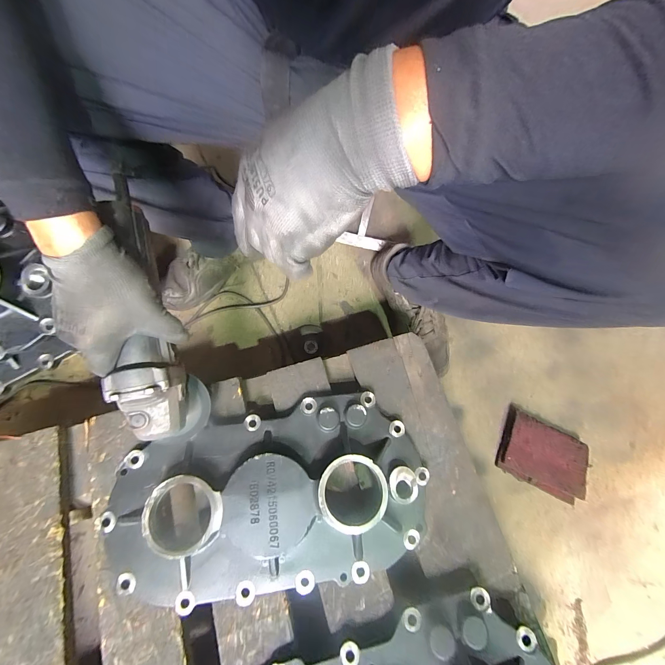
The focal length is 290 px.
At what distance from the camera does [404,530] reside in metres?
0.369

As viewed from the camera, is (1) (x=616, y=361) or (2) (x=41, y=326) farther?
(1) (x=616, y=361)

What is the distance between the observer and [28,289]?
41.2cm

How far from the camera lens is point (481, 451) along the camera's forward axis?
541 mm

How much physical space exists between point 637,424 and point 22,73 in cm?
97.4

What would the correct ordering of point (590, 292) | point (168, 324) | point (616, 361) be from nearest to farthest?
point (590, 292) → point (168, 324) → point (616, 361)

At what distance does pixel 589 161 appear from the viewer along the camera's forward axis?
147 millimetres

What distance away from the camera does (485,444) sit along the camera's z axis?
54.7cm

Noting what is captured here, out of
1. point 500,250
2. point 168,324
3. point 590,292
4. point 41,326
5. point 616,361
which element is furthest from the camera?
point 616,361

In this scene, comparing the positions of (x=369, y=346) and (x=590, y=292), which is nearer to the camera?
(x=590, y=292)

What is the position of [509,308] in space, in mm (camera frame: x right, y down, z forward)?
(196, -27, 316)

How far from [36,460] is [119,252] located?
0.330m

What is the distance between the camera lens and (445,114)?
0.135 meters

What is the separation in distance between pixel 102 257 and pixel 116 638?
1.397ft

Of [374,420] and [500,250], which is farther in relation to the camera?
[374,420]

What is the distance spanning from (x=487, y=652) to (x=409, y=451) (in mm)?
215

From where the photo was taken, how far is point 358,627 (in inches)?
13.45

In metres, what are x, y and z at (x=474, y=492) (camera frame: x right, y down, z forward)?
(0.196, 0.221, 0.394)

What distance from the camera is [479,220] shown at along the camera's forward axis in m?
0.276

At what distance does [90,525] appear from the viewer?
47.5 cm

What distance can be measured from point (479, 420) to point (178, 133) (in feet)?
2.185

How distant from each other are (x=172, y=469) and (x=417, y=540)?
0.330 m

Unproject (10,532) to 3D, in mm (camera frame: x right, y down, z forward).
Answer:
(-397, 246, 351)
